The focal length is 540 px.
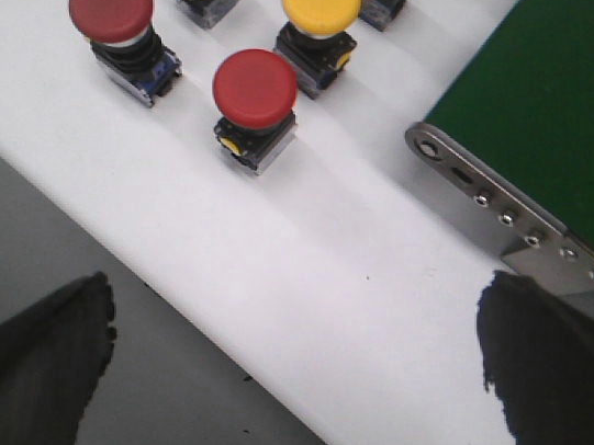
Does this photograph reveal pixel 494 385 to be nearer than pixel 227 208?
Yes

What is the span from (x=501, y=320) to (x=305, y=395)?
19.1cm

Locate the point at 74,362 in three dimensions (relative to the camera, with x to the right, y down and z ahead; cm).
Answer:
(-4.0, 2.5, 10.0)

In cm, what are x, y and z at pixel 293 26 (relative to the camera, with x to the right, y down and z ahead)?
(-0.2, -9.8, 26.5)

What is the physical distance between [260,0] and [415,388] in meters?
0.245

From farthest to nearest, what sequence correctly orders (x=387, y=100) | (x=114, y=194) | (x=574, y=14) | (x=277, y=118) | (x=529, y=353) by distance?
(x=387, y=100) > (x=114, y=194) > (x=574, y=14) > (x=277, y=118) > (x=529, y=353)

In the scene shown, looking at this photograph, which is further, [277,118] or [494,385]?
[277,118]

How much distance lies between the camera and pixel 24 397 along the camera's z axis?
82mm

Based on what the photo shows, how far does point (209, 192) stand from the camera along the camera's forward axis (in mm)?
304

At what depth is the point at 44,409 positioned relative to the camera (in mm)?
88

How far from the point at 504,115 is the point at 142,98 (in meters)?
0.192

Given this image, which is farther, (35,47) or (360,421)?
(35,47)

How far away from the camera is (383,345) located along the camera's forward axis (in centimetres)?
29.3

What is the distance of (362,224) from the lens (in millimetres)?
306

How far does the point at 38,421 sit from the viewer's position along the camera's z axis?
0.283 ft

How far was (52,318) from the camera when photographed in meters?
0.094

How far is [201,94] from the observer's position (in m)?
0.316

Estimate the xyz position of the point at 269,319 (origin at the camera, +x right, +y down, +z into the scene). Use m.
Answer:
(-0.015, 0.052, 0.291)

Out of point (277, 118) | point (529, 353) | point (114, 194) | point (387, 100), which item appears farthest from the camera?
point (387, 100)

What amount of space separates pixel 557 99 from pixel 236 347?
7.93 inches

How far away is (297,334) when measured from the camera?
0.291 m

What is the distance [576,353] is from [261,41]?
28.1 cm

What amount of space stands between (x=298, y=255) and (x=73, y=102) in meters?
0.157
